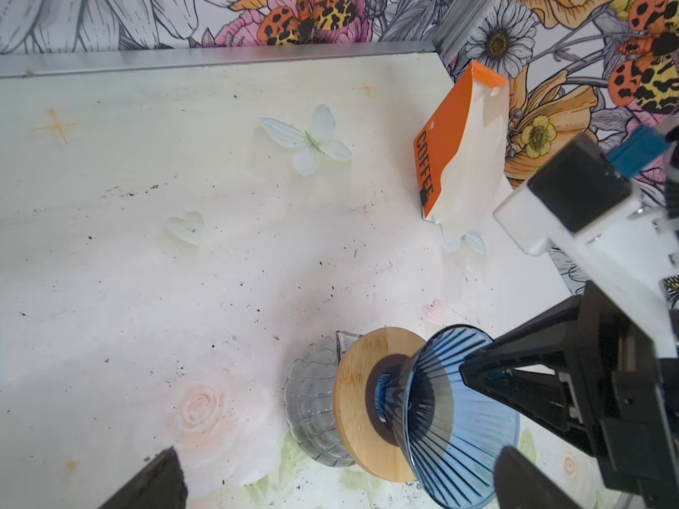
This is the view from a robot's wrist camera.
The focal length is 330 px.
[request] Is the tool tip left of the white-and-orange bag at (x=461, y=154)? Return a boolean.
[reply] true
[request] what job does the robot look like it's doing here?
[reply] making pour-over coffee
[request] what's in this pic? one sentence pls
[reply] A robot gripper is at a blue glass coffee dripper on a pale, speckled table, with a coffee packet nearby and floral-patterned panels behind.
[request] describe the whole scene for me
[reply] A black and white robot arm reaches in from the right, with its black gripper at the rim of a blue ribbed glass dripper that sits with a wooden collar over a clear ribbed glass vessel. The pale table has faded flower and butterfly prints and is scattered with dark specks, and an orange and white packet stands near the back right. Behind it are panels with a bold floral and butterfly pattern.
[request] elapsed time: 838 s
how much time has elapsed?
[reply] 838 s have elapsed.
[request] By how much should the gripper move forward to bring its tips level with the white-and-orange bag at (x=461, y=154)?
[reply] 355 mm
